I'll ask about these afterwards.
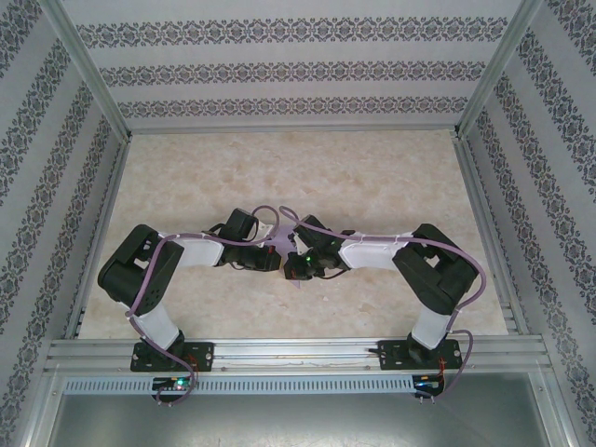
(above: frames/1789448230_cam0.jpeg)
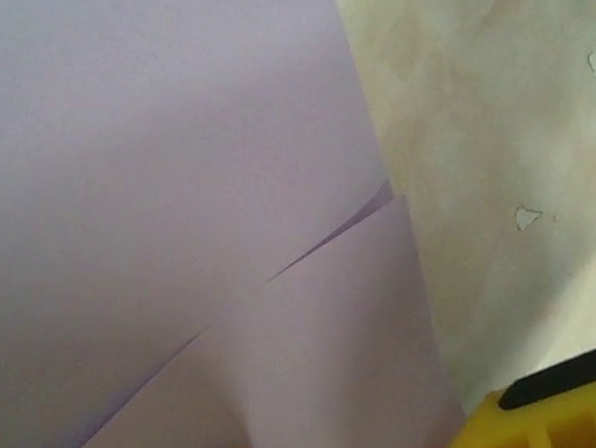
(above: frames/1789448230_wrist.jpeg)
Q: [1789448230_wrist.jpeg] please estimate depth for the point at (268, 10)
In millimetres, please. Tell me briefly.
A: It's 93 millimetres away.
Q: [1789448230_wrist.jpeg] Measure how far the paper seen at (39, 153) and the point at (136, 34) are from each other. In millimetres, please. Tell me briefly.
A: The distance is about 20 millimetres.
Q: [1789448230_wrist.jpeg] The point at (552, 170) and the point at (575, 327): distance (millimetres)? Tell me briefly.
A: Around 45 millimetres.
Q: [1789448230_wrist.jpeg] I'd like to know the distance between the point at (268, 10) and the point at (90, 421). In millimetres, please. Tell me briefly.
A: Around 62 millimetres.
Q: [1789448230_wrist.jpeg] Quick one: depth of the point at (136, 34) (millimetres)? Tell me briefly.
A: Estimated at 79 millimetres.
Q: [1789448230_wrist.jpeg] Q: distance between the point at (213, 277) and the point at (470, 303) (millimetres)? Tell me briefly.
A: 67 millimetres
